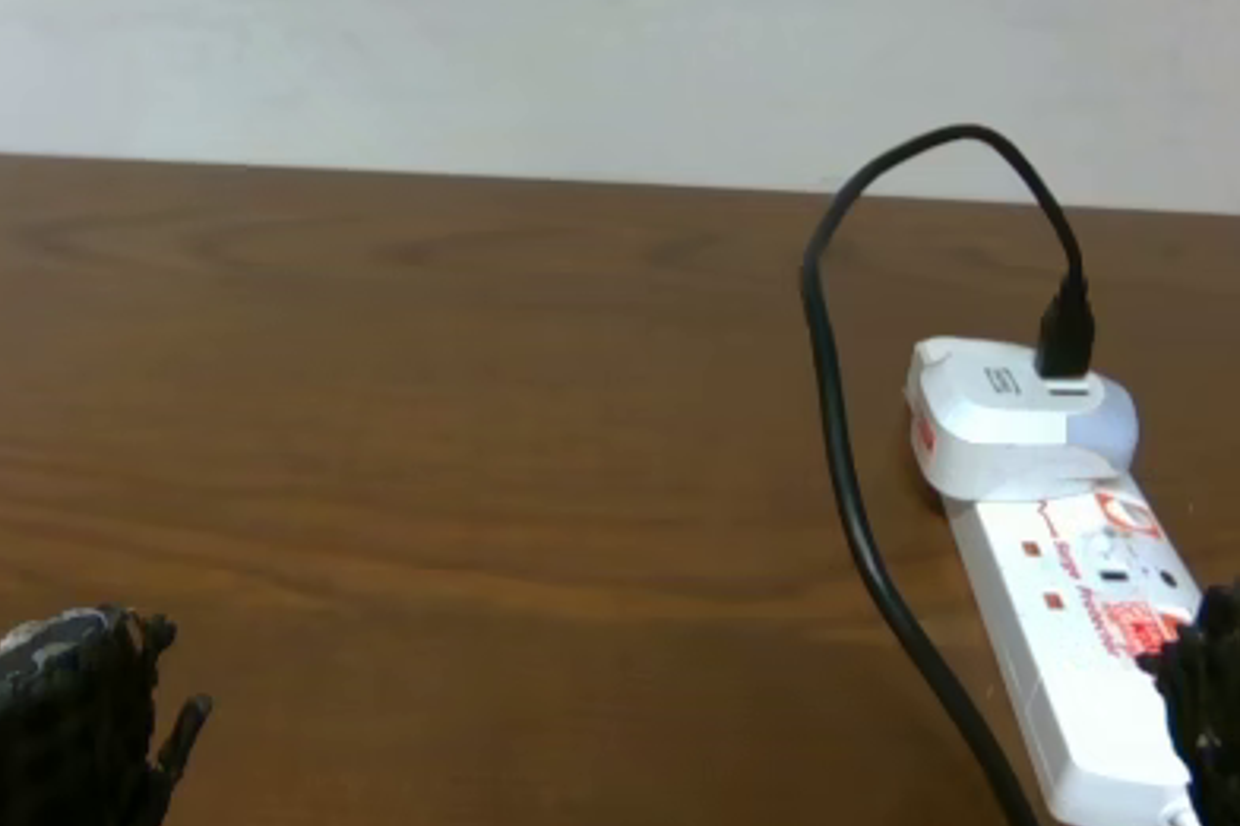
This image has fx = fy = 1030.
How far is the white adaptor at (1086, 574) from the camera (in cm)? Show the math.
True span ≈ 6.4 cm
Endpoints: (982, 614), (1168, 544)
Span in pixels = √((1168 − 982)² + (614 − 544)²) = 199 px
Distance = focal length × true span ÷ span in pixels = 1030 × 6.4 ÷ 199 = 33.1 cm
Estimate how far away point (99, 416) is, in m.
0.406
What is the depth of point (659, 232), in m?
0.566
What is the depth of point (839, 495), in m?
0.374
